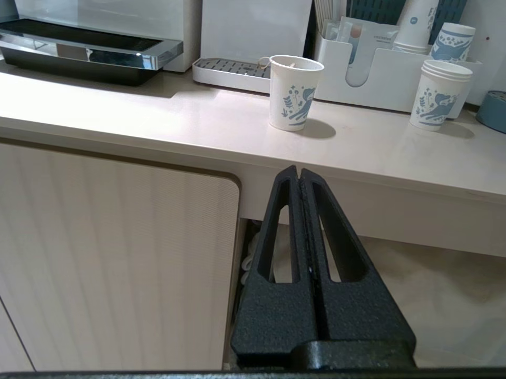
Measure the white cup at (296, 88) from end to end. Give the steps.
Real span ≈ 10.7 cm
Endpoints: (296, 56), (296, 130)
Span in the image = 130 − 56 = 74 px
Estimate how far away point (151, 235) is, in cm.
49.1
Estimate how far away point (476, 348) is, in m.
0.705
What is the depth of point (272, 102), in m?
0.481
